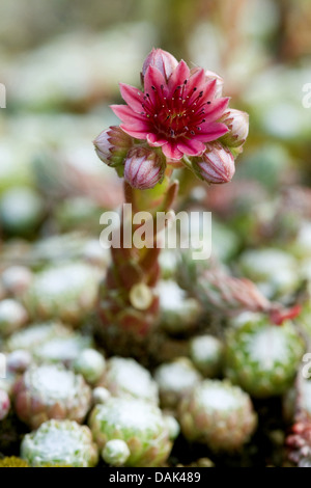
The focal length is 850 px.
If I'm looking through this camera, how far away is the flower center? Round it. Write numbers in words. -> fourteen centimetres
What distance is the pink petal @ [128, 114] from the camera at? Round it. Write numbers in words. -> fourteen centimetres
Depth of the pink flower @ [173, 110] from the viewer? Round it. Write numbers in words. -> fourteen centimetres
